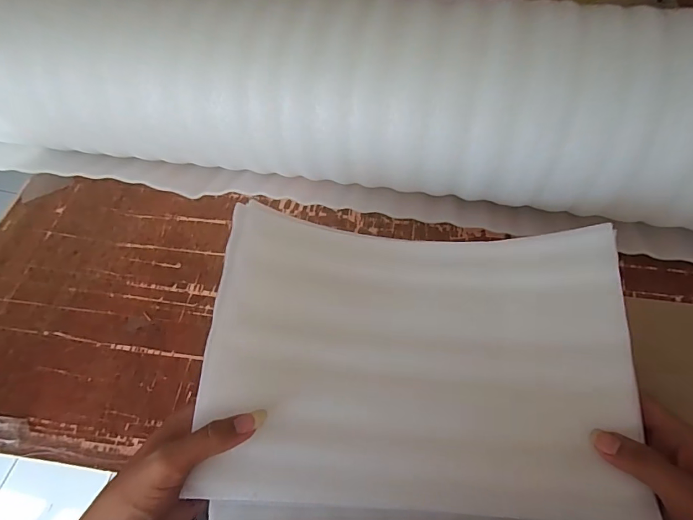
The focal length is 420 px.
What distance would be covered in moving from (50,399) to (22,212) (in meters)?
0.286

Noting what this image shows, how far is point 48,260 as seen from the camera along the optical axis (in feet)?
1.724

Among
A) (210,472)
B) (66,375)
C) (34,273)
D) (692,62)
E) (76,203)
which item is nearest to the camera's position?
(210,472)

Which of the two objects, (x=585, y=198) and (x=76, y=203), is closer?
(x=585, y=198)

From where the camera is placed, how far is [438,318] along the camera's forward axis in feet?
1.261

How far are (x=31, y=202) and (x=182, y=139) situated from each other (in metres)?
0.268

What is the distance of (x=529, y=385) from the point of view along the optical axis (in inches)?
13.62

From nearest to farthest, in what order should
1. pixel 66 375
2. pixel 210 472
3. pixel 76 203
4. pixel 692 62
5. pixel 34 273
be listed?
pixel 210 472
pixel 692 62
pixel 66 375
pixel 34 273
pixel 76 203

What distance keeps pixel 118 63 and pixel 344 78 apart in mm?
240

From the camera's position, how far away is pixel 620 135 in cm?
39.4

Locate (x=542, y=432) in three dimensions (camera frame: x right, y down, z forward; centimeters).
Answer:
(15.8, 13.9, 32.9)

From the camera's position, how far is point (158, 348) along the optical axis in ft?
1.504

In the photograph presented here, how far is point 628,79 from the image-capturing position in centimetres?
38.6

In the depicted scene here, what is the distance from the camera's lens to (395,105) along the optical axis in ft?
1.352

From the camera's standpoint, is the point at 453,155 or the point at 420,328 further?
the point at 453,155

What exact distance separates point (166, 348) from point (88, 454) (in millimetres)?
122

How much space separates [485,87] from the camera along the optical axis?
394 millimetres

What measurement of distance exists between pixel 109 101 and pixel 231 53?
0.145 metres

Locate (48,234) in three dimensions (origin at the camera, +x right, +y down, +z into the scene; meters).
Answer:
(-0.387, -0.032, 0.552)

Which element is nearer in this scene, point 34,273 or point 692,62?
point 692,62

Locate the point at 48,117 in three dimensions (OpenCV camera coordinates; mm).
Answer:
(-350, -166, 509)

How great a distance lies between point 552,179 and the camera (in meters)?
0.428

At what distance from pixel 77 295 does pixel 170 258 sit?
0.375ft
